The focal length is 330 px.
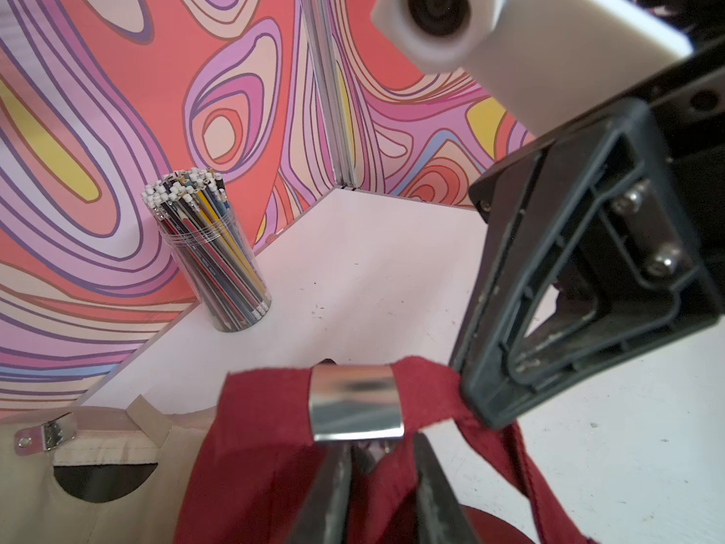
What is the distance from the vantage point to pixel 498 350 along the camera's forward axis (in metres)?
0.085

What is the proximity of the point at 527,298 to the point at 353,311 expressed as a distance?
37.2 cm

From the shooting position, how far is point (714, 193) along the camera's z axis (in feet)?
0.279

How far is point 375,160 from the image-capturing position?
0.736 m

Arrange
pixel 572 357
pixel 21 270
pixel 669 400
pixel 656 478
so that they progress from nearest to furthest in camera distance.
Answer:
pixel 572 357 < pixel 656 478 < pixel 669 400 < pixel 21 270

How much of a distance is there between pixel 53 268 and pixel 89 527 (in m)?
0.277

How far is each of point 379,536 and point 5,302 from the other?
1.588 ft

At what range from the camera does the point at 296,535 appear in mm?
62

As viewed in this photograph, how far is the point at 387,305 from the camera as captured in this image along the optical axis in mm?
452

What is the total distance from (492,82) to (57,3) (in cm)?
47.6

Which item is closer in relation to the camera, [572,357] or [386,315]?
[572,357]

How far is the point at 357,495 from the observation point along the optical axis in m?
0.083

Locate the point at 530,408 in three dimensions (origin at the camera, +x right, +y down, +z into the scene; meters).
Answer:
(0.045, 0.034, 0.086)

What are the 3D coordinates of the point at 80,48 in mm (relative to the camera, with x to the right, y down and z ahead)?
(-313, -232, 373)

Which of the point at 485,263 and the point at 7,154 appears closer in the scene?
the point at 485,263

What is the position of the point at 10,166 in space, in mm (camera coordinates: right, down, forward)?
(-361, -102, 351)

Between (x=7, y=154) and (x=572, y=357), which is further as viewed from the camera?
(x=7, y=154)

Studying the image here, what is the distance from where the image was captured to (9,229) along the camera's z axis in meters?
0.361

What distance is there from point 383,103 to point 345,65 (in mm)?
102

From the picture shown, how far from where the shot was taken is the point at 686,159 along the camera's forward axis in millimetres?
86

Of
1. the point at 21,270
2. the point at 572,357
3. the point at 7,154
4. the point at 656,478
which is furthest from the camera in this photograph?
the point at 21,270

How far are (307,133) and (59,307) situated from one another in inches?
18.97

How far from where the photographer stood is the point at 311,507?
68 millimetres
